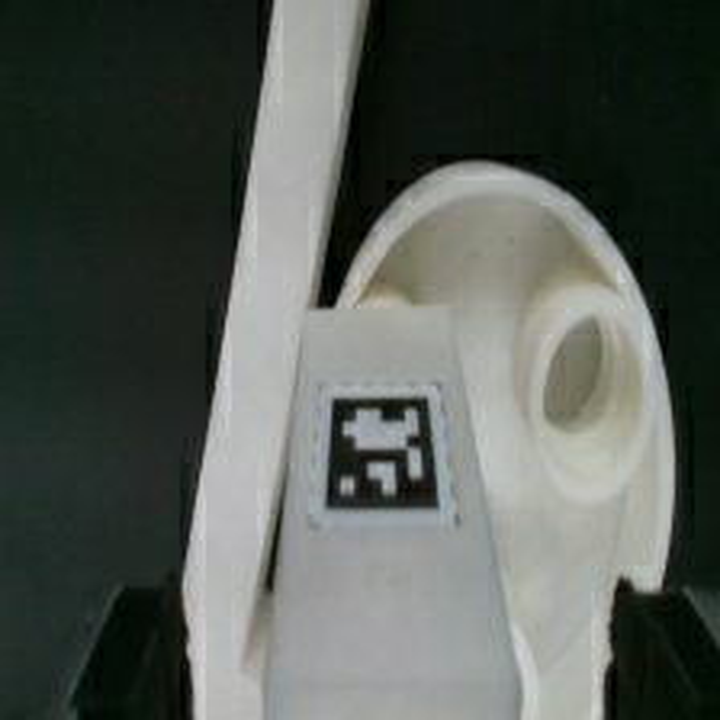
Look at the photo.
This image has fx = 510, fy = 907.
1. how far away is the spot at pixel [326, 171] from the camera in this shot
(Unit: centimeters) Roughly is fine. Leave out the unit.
13
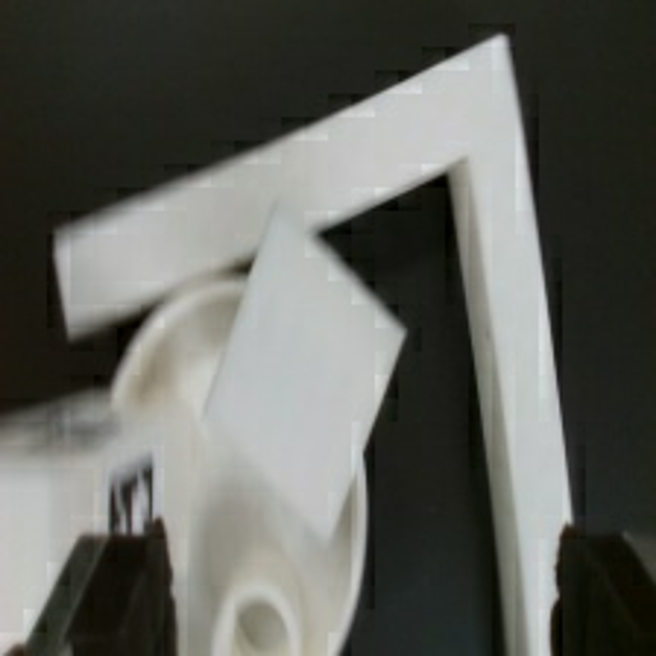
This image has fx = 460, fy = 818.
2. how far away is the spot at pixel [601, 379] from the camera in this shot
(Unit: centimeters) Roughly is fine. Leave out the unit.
20
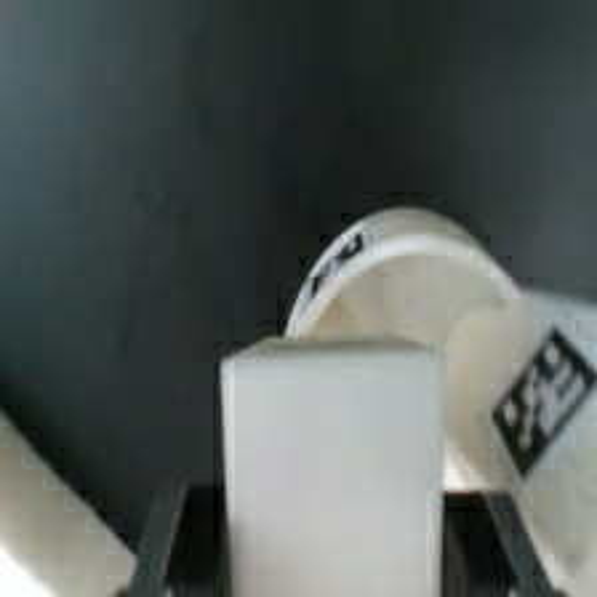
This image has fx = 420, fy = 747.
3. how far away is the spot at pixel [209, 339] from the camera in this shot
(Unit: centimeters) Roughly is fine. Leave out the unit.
17
